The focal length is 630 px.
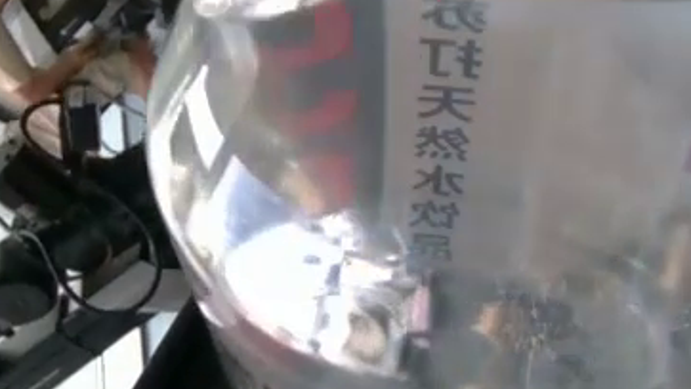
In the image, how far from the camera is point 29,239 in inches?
20.14

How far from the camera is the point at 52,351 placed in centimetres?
54.2

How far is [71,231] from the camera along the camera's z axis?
0.510m

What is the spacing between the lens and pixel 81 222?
0.512m

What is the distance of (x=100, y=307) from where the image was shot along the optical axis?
52.5cm
